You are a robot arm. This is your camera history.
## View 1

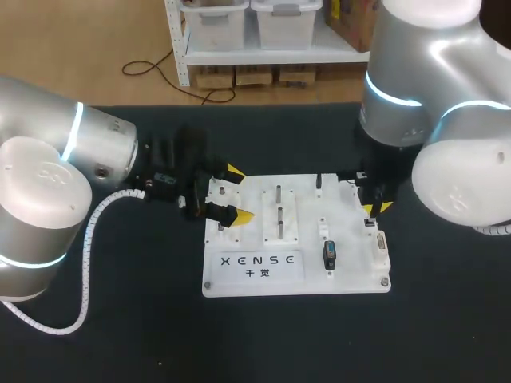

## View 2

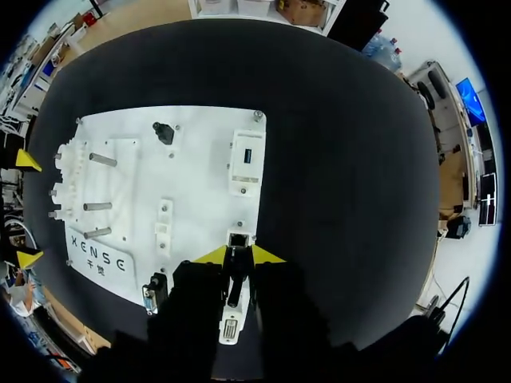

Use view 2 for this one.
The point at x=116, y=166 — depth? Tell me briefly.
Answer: The depth is 154 mm.
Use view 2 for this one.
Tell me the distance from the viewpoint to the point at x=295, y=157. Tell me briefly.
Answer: The depth is 175 mm.
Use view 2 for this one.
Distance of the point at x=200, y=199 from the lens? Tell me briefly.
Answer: About 161 mm.
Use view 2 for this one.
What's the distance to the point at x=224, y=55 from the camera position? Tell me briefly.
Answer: Somewhere near 181 mm.
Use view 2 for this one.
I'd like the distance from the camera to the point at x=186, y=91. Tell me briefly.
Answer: 175 mm from the camera.
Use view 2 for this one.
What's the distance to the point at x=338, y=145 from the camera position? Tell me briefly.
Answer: About 179 mm from the camera.
